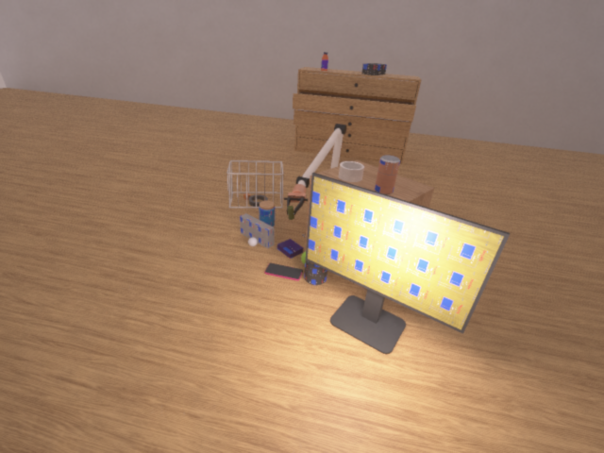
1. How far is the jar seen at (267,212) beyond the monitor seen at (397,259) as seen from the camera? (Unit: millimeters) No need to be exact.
600 millimetres.
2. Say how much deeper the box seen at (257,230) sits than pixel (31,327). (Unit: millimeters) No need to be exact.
424 millimetres.
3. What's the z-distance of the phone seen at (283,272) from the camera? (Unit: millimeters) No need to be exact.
1272 millimetres.
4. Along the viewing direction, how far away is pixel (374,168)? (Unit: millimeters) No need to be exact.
1333 millimetres.
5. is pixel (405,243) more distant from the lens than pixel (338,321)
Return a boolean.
False
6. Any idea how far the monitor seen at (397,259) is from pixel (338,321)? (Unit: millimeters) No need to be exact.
315 millimetres.
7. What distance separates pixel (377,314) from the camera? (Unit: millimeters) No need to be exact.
1048 millimetres.
